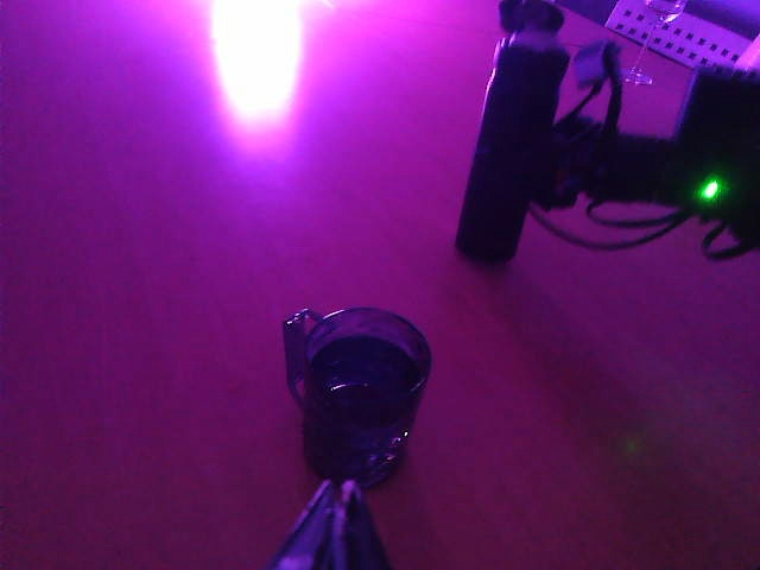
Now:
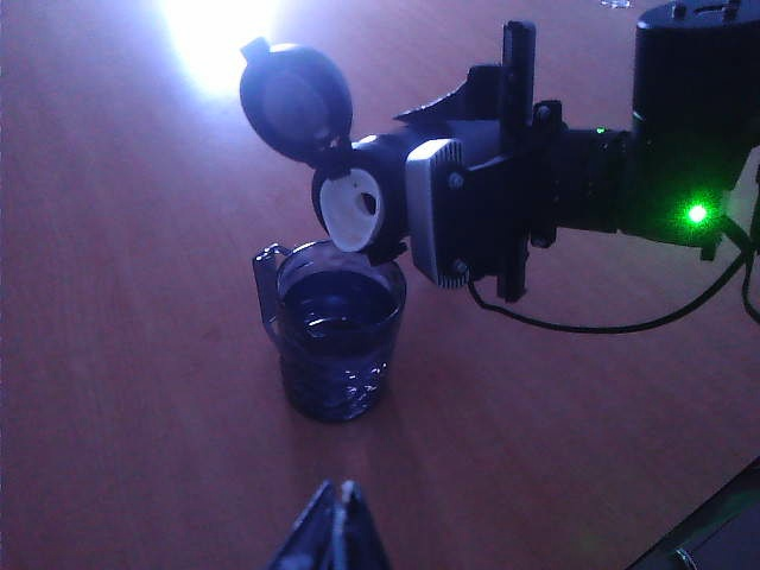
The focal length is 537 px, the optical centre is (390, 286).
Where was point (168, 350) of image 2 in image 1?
[195, 406]
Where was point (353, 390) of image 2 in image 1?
[373, 457]
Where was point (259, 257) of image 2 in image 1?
[290, 321]
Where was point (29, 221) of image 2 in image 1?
[74, 272]
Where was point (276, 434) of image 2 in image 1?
[294, 497]
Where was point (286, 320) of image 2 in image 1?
[312, 384]
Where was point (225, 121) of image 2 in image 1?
[263, 183]
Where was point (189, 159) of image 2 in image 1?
[227, 218]
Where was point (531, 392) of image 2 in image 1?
[552, 468]
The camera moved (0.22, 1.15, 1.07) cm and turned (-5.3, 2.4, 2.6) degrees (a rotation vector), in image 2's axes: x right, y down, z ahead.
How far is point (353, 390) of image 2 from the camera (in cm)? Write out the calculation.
In image 1: (373, 457)
Lens distortion: small
Without the rotation = (373, 457) rotated by (5.3, -2.4, -2.6) degrees = (358, 405)
Parallax in y = 405 − 390 = 15 px
Pixels from centre = 405 − 286 = 119 px
Depth = (focal length × move down − pixels from centre × move ahead) ÷ parallax = (537 × 1.15 − 119 × 1.07) ÷ 15 = (617.55 − 127.33) ÷ 15 = 490.22 ÷ 15 = 32.7 cm
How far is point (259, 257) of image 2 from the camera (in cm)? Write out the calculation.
In image 1: (290, 321)
Lens distortion: small
Without the rotation = (290, 321) rotated by (5.3, -2.4, -2.6) degrees = (267, 276)
Parallax in y = 276 − 257 = 19 px
Pixels from centre = 276 − 286 = -10 px
Depth = (focal length × move down − pixels from centre × move ahead) ÷ parallax = (537 × 1.15 − (-10) × 1.07) ÷ 19 = (617.55 − (-10.7)) ÷ 19 = 628.25 ÷ 19 = 33.1 cm
